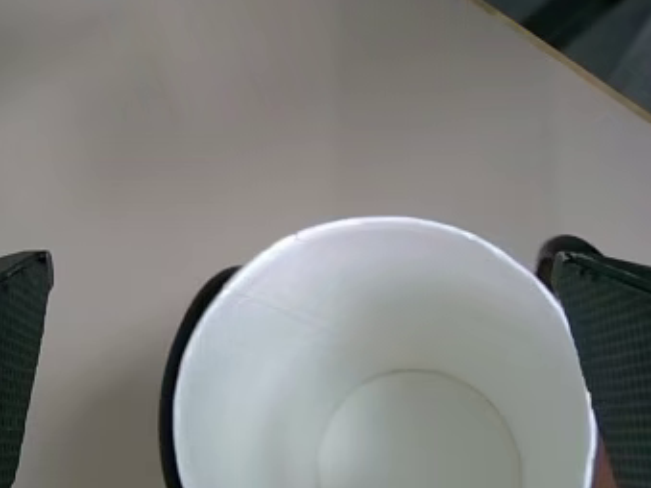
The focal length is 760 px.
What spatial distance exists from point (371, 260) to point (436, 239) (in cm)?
1.8

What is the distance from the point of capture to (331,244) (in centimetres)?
17.0

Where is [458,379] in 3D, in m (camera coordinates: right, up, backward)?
(0.040, -0.042, -0.245)

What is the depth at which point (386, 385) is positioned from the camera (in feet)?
0.819

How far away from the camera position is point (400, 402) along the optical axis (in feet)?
0.811

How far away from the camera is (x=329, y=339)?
21.3cm

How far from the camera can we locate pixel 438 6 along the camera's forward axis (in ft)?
1.026

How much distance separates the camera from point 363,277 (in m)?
0.188

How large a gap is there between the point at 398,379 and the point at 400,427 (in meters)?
0.015

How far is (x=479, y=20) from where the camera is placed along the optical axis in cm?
30.7

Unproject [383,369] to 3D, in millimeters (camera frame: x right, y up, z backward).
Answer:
(17, -40, -246)

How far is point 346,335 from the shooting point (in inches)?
8.52

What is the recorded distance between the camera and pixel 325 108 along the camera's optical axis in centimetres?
30.6

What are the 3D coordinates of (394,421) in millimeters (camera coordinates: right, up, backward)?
(21, -56, -246)
